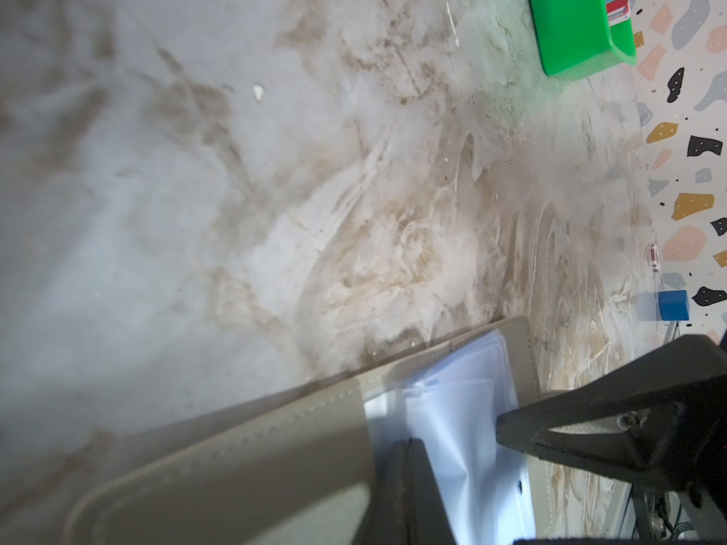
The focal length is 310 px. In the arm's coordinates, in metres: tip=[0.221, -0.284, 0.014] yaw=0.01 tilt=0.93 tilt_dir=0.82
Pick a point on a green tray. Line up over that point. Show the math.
Green tray: pixel (583, 46)
Spot straight below the gripper: (391, 458)
Gap right in the image ≈ 0.129 m
Gap up in the image ≈ 0.206 m
Image right, in the arm's axes = (cos(yaw), sin(yaw)) = (cos(0.01), sin(0.01)) = (1.000, 0.010)
Image up, in the arm's axes = (-sin(yaw), cos(yaw)) = (-0.010, 1.000)
Move = gap right × image right + gap up × image up = 0.129 × (1.000, 0.010) + 0.206 × (-0.010, 1.000) = (0.127, 0.207) m
New position = tip + move = (0.221, -0.284) + (0.127, 0.207) = (0.348, -0.077) m
Length of the move = √(0.127² + 0.207²) = 0.243 m
Already lined up (within 0.02 m)? 0.243 ≥ 0.02, so no
